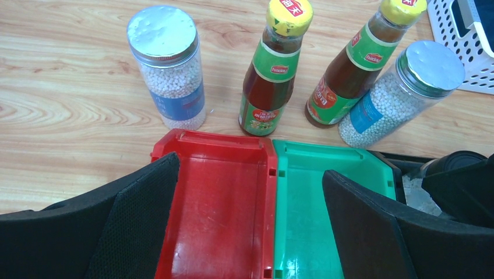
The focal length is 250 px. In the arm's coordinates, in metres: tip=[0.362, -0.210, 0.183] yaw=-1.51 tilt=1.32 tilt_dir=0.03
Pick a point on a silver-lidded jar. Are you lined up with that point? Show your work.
Silver-lidded jar: at (162, 31)
Spot straight below the gripper: (234, 217)
Gap right in the image: about -0.075 m
Gap up in the image: about 0.122 m
Image right, in the arm's axes = (cos(yaw), sin(yaw)) = (cos(-1.51), sin(-1.51)) = (0.061, -0.998)
Image up, in the arm's axes = (-sin(yaw), cos(yaw)) = (0.998, 0.061)
Move = gap right * image right + gap up * image up = -0.075 * (0.061, -0.998) + 0.122 * (0.998, 0.061) = (0.117, 0.082) m
Target = tip + move = (0.362, -0.210) + (0.117, 0.082) = (0.479, -0.128) m
Distance to move = sqrt(0.117^2 + 0.082^2) = 0.143 m
Lined up (within 0.02 m)? 0.143 >= 0.02, so no
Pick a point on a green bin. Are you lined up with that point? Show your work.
Green bin: at (306, 252)
Spot straight below the gripper: (234, 217)
Gap right in the image: about 0.086 m
Gap up in the image: about -0.037 m
Image right, in the arm's axes = (cos(yaw), sin(yaw)) = (cos(-1.51), sin(-1.51)) = (0.061, -0.998)
Image up, in the arm's axes = (-sin(yaw), cos(yaw)) = (0.998, 0.061)
Move = gap right * image right + gap up * image up = 0.086 * (0.061, -0.998) + (-0.037) * (0.998, 0.061) = (-0.032, -0.088) m
Target = tip + move = (0.362, -0.210) + (-0.032, -0.088) = (0.330, -0.298) m
Distance to move = sqrt((-0.032)^2 + (-0.088)^2) = 0.094 m
Lined up (within 0.02 m)? 0.094 >= 0.02, so no
